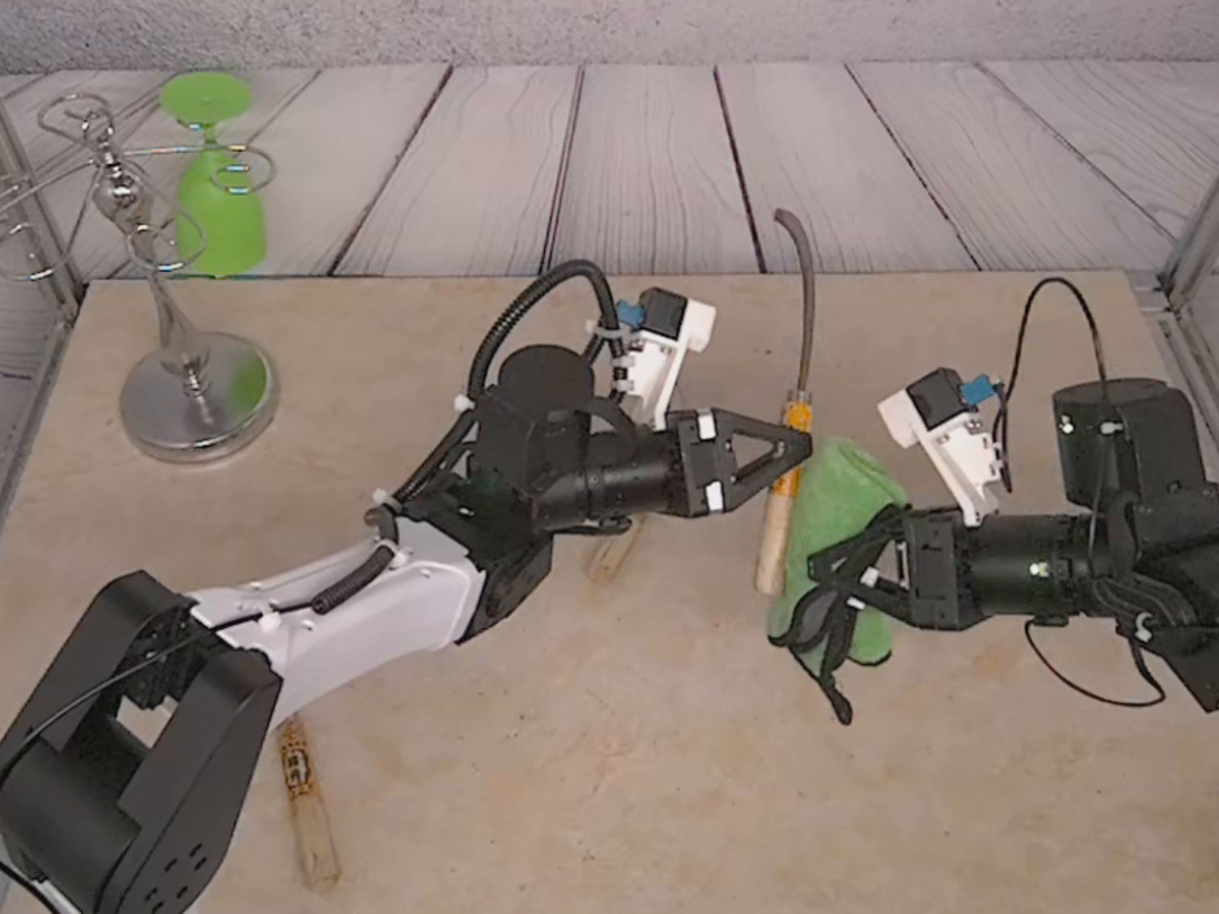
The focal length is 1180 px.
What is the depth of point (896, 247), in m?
1.25
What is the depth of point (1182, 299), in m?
1.26
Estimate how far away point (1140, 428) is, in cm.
58.7
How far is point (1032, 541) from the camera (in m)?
0.65
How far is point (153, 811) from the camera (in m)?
0.47
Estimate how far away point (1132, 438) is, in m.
0.59
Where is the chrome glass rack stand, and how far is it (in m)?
(207, 400), 1.135 m
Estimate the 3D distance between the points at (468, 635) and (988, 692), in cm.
49.3
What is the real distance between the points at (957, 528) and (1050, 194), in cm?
66.7
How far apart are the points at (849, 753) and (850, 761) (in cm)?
0.6
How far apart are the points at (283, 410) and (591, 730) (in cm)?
44.0
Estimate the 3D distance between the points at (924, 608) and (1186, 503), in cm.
14.6
